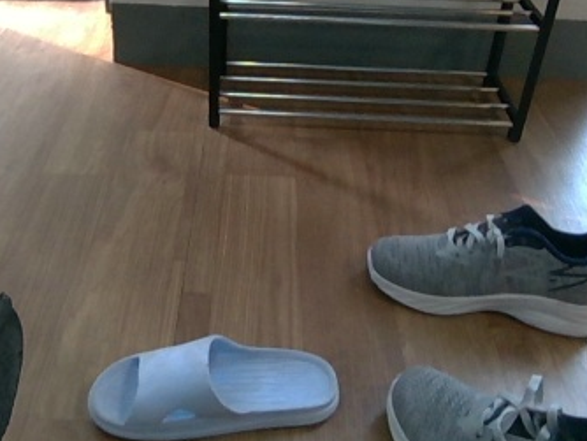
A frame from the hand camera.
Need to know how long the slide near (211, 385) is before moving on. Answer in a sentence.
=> End to end, the slide near (211, 385) spans about 0.236 m.
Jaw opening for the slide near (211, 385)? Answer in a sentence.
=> The width across the slide near (211, 385) works out to 0.086 m.
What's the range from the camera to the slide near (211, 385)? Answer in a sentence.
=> The picture puts the slide near (211, 385) at a depth of 0.625 m.
